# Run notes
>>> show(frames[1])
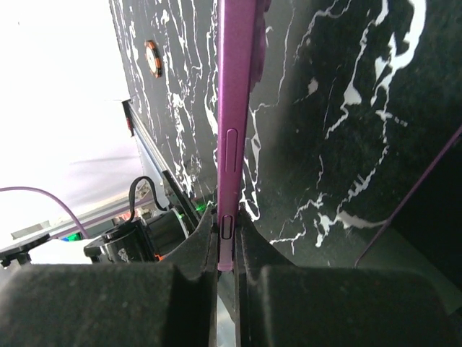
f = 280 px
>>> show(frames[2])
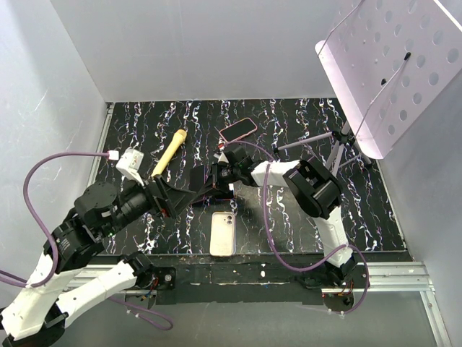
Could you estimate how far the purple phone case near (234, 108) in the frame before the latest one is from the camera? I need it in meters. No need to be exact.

0.08m

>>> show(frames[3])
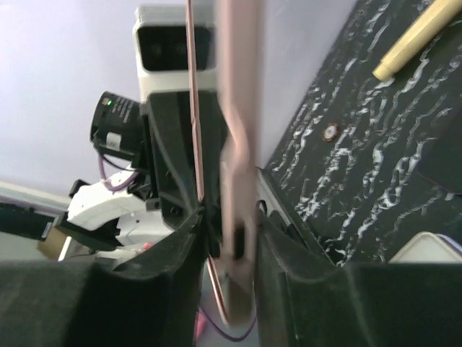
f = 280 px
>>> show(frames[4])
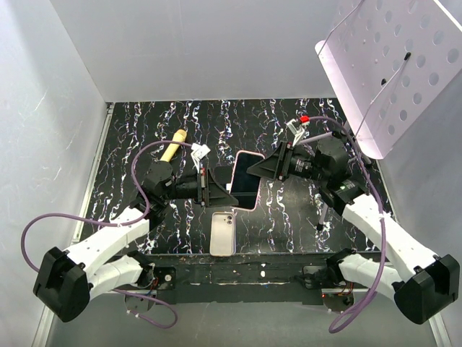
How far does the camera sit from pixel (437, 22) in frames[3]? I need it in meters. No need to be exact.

0.39m

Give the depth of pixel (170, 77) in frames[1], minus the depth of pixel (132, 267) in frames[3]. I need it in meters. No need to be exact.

0.21m

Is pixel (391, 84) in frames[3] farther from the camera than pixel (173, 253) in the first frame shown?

Yes

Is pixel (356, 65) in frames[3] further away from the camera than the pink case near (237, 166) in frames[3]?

Yes

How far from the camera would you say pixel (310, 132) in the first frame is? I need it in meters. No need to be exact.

0.14m

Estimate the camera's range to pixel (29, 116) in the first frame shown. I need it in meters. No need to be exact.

0.52m

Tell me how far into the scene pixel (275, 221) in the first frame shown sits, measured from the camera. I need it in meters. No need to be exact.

0.20m

